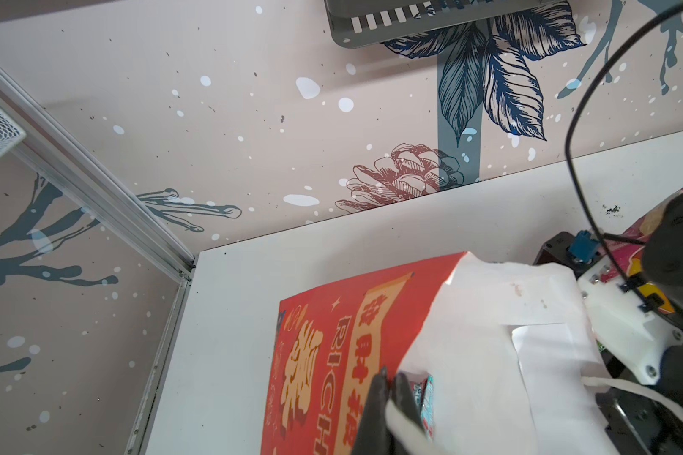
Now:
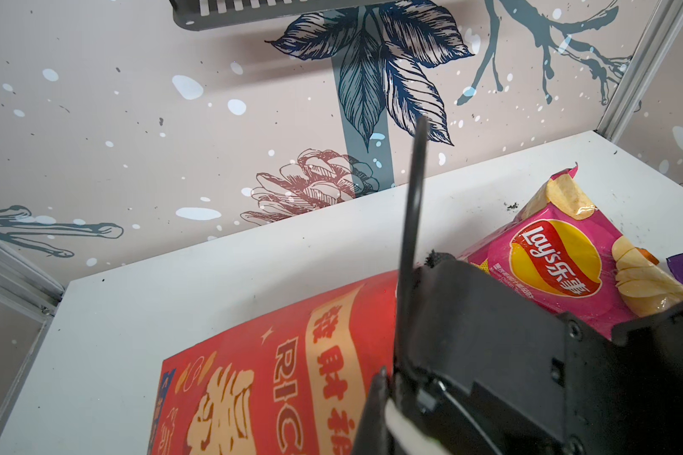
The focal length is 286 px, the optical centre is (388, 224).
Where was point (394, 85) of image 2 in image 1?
[495, 79]
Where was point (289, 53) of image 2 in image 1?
[399, 53]
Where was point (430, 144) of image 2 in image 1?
[521, 139]
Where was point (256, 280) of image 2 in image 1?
[352, 265]
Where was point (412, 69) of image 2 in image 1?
[516, 62]
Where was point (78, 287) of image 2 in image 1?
[206, 257]
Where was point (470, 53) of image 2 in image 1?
[581, 43]
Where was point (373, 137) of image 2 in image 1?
[465, 131]
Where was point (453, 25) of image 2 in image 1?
[569, 14]
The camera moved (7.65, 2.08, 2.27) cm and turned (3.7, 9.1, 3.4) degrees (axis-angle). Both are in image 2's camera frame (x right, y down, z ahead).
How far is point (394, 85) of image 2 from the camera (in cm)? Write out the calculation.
Match in image 1: (495, 79)
Lens distortion: small, but non-square pixels can throw off triangulation
Depth by eye: about 49.1 cm
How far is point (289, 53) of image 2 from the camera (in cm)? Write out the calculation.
Match in image 1: (399, 53)
Lens distortion: small, but non-square pixels can throw off triangulation
Depth by eye: about 40.8 cm
